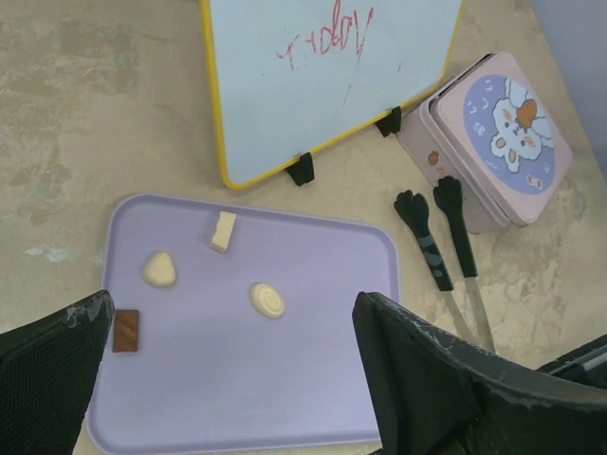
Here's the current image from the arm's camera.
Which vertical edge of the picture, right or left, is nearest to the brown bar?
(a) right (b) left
b
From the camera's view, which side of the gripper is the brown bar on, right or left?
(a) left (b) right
a
